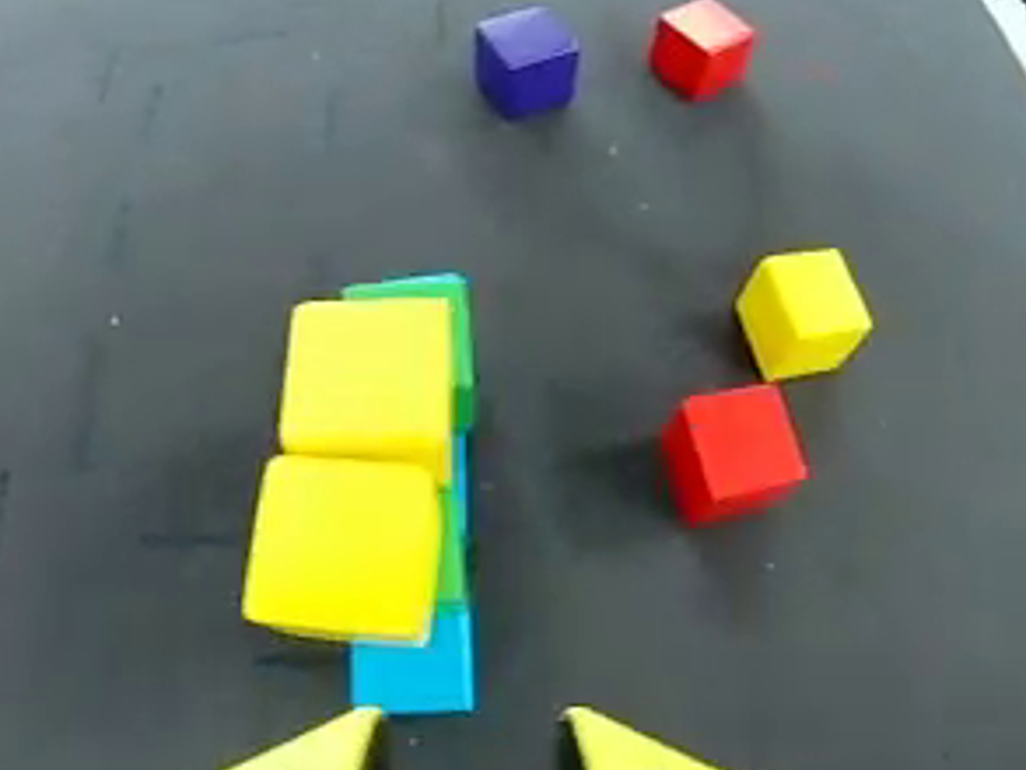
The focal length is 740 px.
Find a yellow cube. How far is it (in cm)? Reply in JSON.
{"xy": [348, 530], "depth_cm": 13.3}
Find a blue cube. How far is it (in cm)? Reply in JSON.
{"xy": [425, 677], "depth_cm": 17.6}
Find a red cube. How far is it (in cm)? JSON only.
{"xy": [730, 442], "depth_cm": 19.9}
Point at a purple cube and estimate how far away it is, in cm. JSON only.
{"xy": [527, 54], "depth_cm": 25.1}
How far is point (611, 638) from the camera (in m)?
0.211
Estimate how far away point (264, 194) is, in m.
0.267
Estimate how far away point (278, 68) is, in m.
0.292
